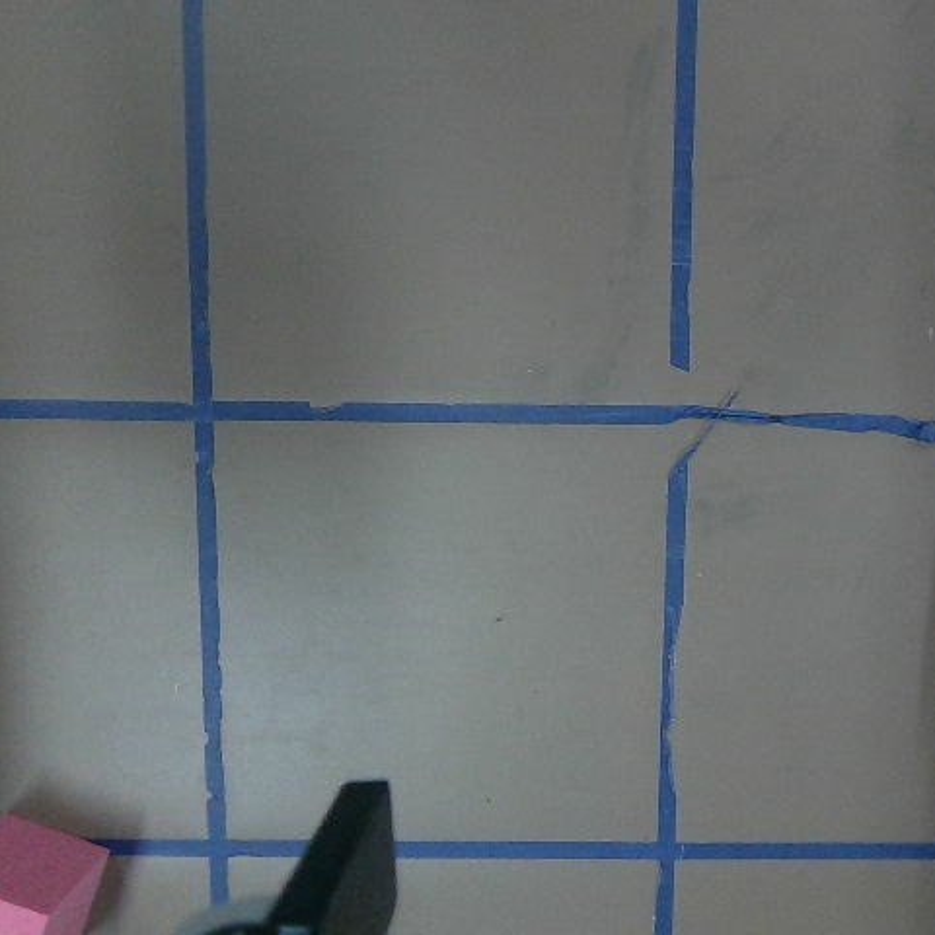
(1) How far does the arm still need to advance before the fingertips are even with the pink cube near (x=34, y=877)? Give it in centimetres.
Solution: I'd say 26.7 centimetres.
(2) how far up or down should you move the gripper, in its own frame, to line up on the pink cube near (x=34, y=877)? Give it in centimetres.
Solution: 17.4 centimetres down in the tool frame.
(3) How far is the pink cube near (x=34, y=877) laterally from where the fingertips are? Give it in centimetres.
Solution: It comes to 29.3 centimetres to the left.
